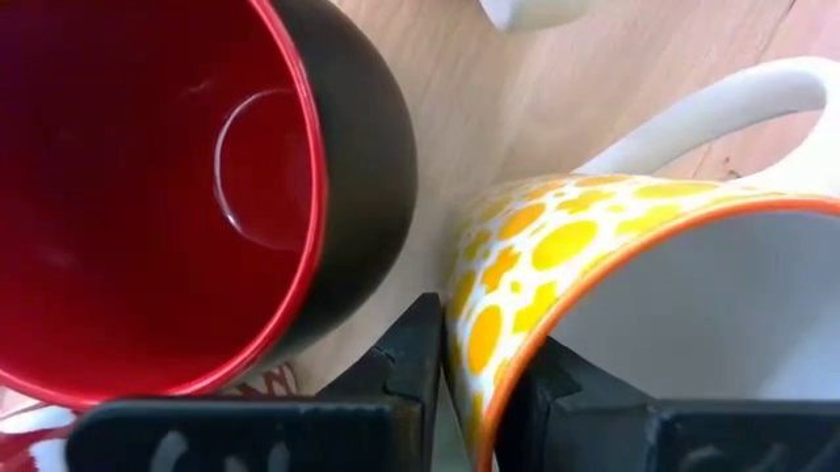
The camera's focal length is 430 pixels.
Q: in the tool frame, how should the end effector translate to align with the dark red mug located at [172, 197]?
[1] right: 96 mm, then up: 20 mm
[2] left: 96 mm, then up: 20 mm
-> 2
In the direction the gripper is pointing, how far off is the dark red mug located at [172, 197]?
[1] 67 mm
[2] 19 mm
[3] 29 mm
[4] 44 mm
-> 4
